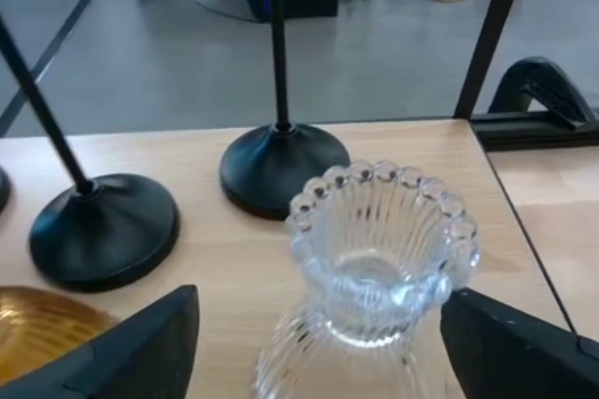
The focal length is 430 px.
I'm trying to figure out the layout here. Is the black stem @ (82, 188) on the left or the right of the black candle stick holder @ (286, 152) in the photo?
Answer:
left
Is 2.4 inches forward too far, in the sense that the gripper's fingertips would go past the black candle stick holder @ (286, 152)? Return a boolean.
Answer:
False
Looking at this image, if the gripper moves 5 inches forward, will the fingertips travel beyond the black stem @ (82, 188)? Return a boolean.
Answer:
True
